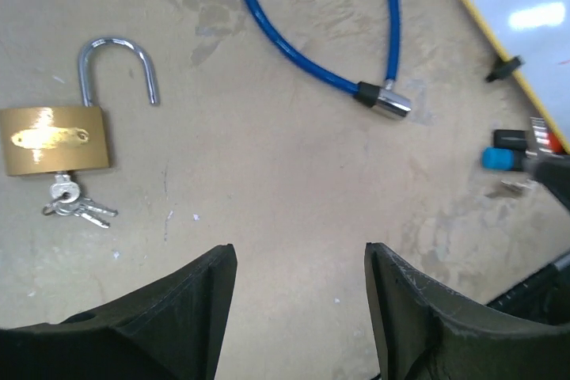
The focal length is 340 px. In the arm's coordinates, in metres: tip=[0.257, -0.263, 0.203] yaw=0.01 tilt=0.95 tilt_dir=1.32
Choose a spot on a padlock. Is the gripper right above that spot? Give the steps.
Padlock: at (54, 136)
Going straight down, the gripper lands at: (243, 233)
Error right in the picture ≈ -0.148 m
Error up in the picture ≈ 0.076 m
Picture right, in the arm's axes = (cos(yaw), sin(yaw)) = (cos(0.01), sin(0.01)) = (1.000, 0.010)
Picture up, in the arm's axes = (-sin(yaw), cos(yaw)) = (-0.010, 1.000)
Move = error right × picture right + error up × picture up = -0.148 × (1.000, 0.010) + 0.076 × (-0.010, 1.000) = (-0.149, 0.075) m
Target = tip + move = (0.257, -0.263) + (-0.149, 0.075) = (0.108, -0.188) m
Distance to move = √((-0.149)² + 0.075²) = 0.167 m
Lined up (within 0.02 m)? 0.167 ≥ 0.02, so no
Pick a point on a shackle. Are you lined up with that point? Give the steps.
Shackle: at (93, 43)
Going straight down, the gripper lands at: (243, 233)
Error right in the picture ≈ -0.128 m
Error up in the picture ≈ 0.159 m
Picture right, in the arm's axes = (cos(yaw), sin(yaw)) = (cos(0.01), sin(0.01)) = (1.000, 0.010)
Picture up, in the arm's axes = (-sin(yaw), cos(yaw)) = (-0.010, 1.000)
Move = error right × picture right + error up × picture up = -0.128 × (1.000, 0.010) + 0.159 × (-0.010, 1.000) = (-0.130, 0.158) m
Target = tip + move = (0.257, -0.263) + (-0.130, 0.158) = (0.127, -0.105) m
Distance to move = √((-0.130)² + 0.158²) = 0.205 m
Lined up (within 0.02 m)? 0.205 ≥ 0.02, so no
